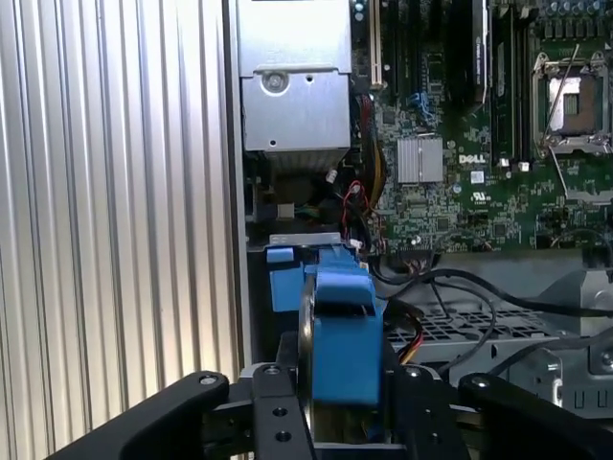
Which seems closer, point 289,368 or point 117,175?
point 289,368

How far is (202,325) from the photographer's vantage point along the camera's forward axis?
0.396 meters

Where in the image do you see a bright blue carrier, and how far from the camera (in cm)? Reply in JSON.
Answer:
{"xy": [339, 326], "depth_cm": 12.3}

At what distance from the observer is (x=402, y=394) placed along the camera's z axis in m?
0.102

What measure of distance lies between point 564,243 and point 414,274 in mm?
158

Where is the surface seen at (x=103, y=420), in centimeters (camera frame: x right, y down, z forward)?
(-21.6, 19.7, 39.8)

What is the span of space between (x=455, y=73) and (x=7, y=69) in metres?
0.433

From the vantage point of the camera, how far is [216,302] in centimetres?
39.5

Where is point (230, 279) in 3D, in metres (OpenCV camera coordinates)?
(-0.080, 0.046, 0.394)

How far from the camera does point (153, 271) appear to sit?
1.282 ft

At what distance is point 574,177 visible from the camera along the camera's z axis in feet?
1.231

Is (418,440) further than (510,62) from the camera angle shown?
No

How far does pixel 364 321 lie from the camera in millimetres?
122

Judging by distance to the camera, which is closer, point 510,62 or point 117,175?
point 510,62

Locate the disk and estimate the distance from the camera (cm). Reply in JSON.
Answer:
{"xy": [347, 356], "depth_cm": 11.9}

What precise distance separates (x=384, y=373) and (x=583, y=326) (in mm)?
268

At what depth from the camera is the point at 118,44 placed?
1.227ft

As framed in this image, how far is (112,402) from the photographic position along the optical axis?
398mm

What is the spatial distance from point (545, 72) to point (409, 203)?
0.184m
